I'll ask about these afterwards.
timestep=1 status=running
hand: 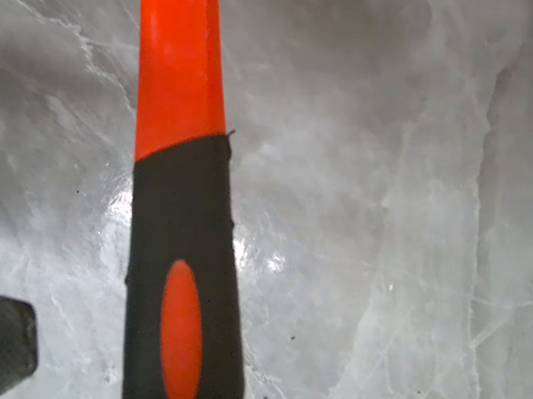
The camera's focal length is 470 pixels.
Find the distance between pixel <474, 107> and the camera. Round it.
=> 19 centimeters or so.
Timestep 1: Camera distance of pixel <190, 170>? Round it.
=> Around 9 centimeters.
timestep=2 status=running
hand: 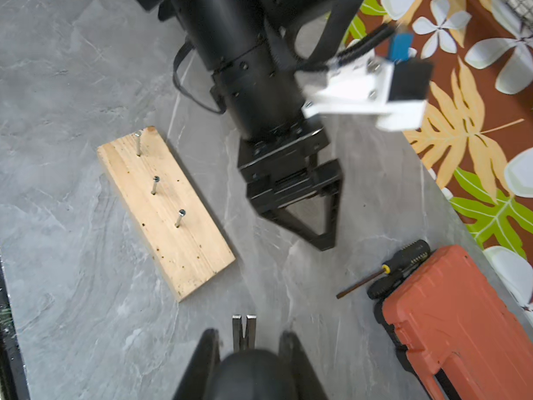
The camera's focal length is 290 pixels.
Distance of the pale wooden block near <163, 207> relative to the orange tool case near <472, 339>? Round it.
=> That's roughly 45 centimeters.
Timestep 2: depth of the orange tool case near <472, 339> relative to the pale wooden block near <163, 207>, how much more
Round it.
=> I'd say 9 centimeters.
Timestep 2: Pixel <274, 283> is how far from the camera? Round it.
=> 42 centimeters from the camera.
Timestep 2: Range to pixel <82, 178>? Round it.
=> I'd say 36 centimeters.
